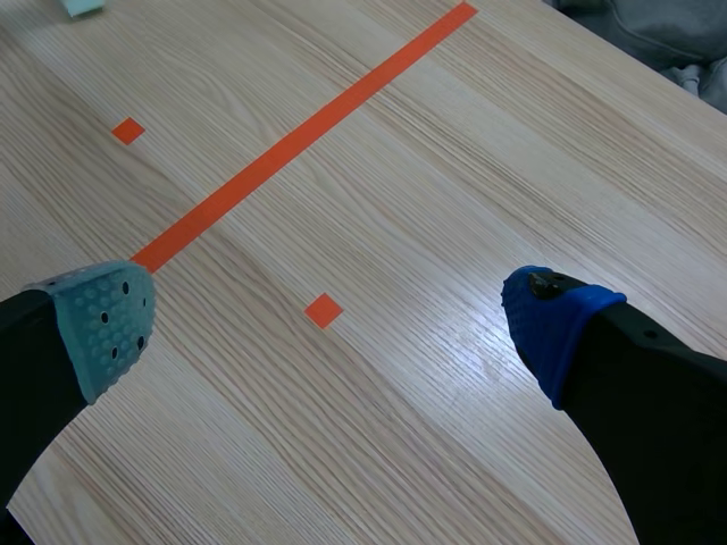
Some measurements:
Camera distance of the spot at pixel 536,123 (millimeters)?
Answer: 391
How far is it from the spot at pixel 703,317 over to the spot at pixel 48,276 (millimeters)?
Answer: 478
Of the spot at pixel 102,346 and the spot at pixel 416,523, which sits deeper in the scene?
Answer: spot at pixel 416,523
I'd like the distance from the camera to the spot at pixel 695,206. In millimeters, please.
Answer: 370
Estimate how far the spot at pixel 695,206 lies from the spot at pixel 428,204 in the physical scene. In millimeters, please.
Answer: 229
Distance, the spot at pixel 102,346 to the spot at pixel 416,523 (millimeters)?
Answer: 236
Give me the depth of the spot at pixel 703,317. In millimeters, please.
Answer: 333
Estimate depth: the spot at pixel 48,276. In millimeters, please.
Answer: 305
